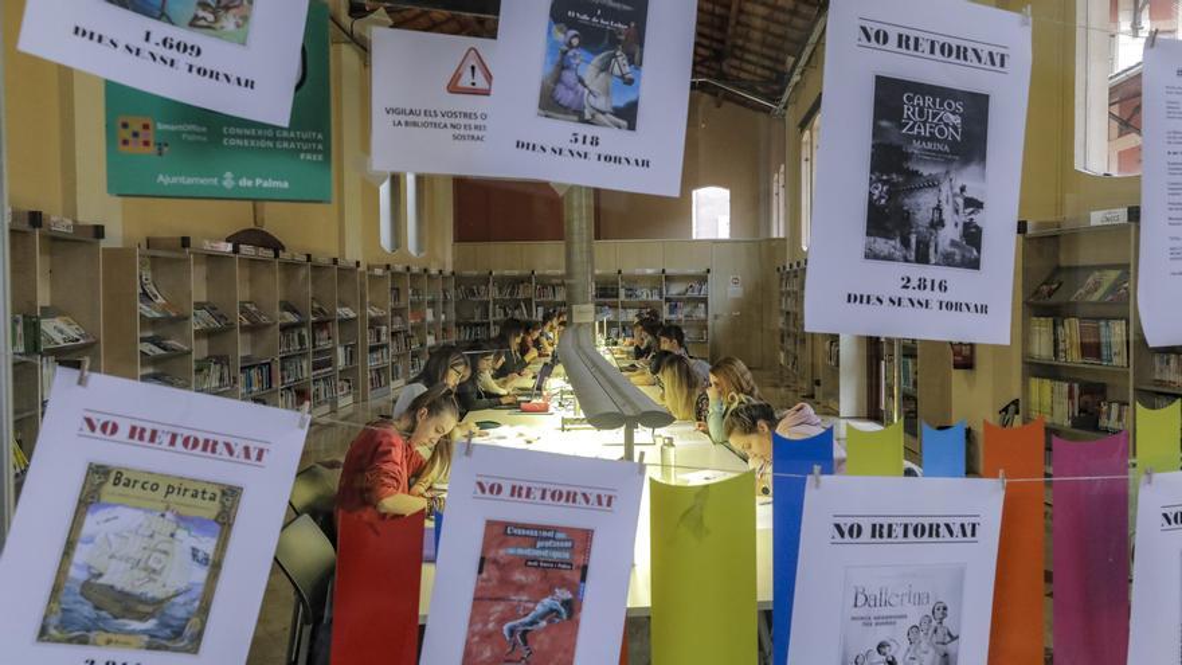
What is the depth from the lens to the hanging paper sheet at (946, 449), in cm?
122.0
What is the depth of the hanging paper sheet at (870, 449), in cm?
116.2
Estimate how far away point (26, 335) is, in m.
4.789
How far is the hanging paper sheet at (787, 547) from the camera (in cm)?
114.9
